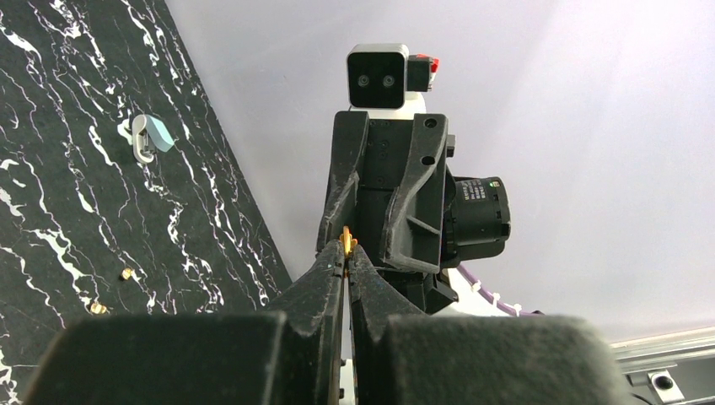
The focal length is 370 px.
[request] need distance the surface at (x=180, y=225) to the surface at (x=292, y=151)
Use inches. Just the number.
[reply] 11.2
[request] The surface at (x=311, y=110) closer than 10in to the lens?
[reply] Nope
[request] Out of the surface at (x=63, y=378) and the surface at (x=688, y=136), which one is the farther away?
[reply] surface at (x=688, y=136)
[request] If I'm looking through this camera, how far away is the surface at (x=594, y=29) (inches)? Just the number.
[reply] 22.9
